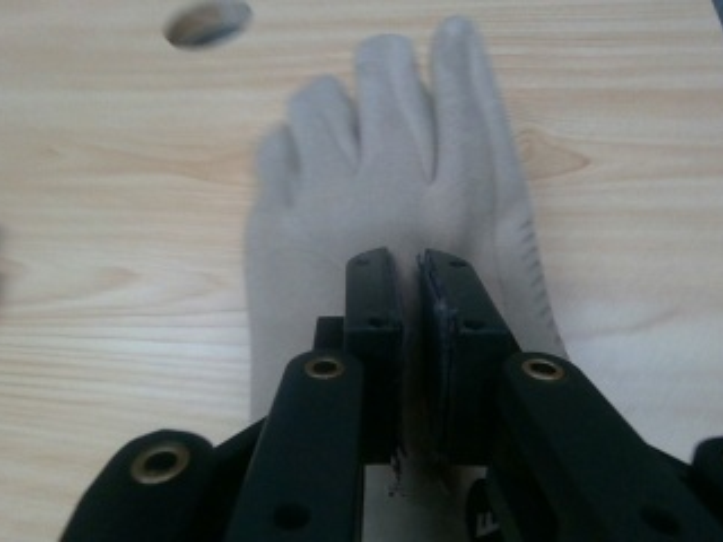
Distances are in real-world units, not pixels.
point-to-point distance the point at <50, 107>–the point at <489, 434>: 0.269 m
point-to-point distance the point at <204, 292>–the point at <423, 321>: 0.101 m
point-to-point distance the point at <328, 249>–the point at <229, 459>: 0.111 m
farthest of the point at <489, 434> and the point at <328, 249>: the point at <328, 249>
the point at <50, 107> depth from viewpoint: 0.247 m
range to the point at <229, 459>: 0.062 m
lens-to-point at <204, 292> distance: 0.173 m
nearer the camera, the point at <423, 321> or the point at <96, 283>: the point at <423, 321>
